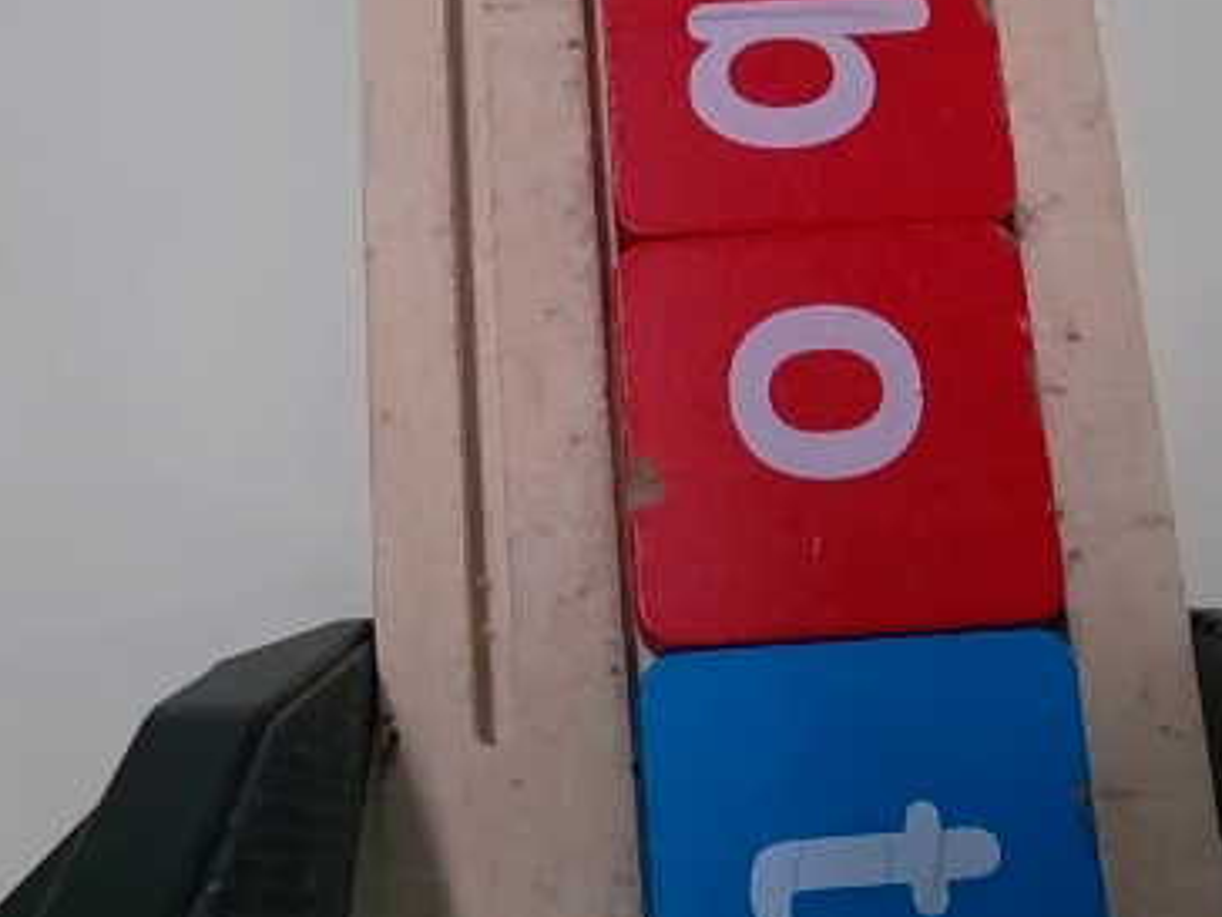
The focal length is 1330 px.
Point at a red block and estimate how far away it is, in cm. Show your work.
Location: (804, 48)
Edge pixels: (608, 60), (997, 43)
Span in pixels = √((997 - 608)² + (60 - 43)²) = 389 px
Actual span ≈ 3.1 cm
Distance from the camera = focal length · actual span / span in pixels = 1330 · 3.1 / 389 = 10.6 cm
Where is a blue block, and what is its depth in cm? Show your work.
Location: (877, 888)
Edge pixels: (649, 889), (1094, 857)
Span in pixels = √((1094 - 649)² + (889 - 857)²) = 446 px
Actual span ≈ 3.0 cm
Distance from the camera = focal length · actual span / span in pixels = 1330 · 3.0 / 446 = 8.9 cm
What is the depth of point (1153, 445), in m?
0.104
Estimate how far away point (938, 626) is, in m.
0.093
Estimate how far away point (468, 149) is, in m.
0.108
